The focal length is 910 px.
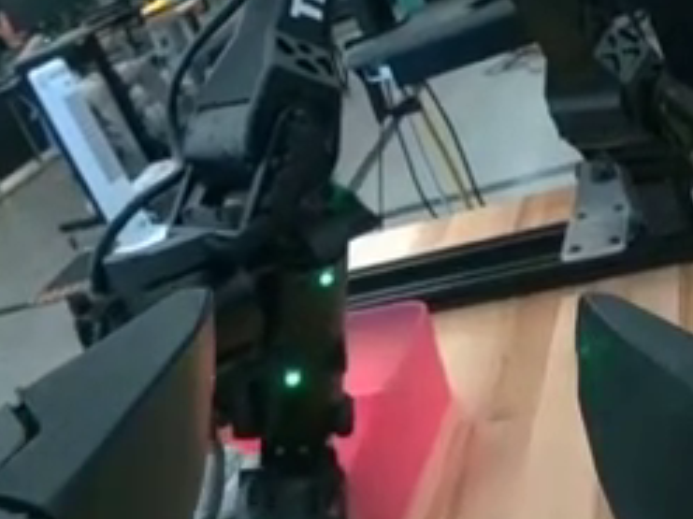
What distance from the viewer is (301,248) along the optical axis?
0.44 meters

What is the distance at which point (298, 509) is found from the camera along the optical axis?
1.501 feet

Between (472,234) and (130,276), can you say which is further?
(472,234)

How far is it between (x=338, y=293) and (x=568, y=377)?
22.3 cm

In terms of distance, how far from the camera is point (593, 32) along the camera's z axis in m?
0.60

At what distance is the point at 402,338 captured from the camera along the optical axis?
617 mm

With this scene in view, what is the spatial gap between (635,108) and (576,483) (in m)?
0.25

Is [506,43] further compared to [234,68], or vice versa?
[506,43]

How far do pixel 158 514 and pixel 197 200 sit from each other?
37.2 centimetres

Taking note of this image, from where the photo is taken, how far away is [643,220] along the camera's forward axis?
26.95 inches

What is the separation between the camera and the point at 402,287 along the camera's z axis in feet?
2.61

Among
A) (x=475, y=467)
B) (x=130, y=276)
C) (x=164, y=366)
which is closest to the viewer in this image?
(x=164, y=366)

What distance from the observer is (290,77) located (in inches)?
17.03

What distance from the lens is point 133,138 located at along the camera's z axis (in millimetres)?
4005

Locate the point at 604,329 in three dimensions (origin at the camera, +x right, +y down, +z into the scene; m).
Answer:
(0.027, 0.007, 0.098)

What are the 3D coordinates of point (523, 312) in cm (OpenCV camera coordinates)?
(13.4, 3.9, 70.8)

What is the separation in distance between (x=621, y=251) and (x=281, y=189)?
0.35 meters

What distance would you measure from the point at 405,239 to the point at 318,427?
1.393 ft

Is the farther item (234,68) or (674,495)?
(234,68)

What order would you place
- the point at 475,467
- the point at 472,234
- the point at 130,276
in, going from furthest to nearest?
1. the point at 472,234
2. the point at 475,467
3. the point at 130,276

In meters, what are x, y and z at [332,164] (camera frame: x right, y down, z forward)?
(-0.007, -0.047, 0.445)

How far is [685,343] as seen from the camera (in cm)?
9.1

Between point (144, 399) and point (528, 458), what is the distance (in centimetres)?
51.8
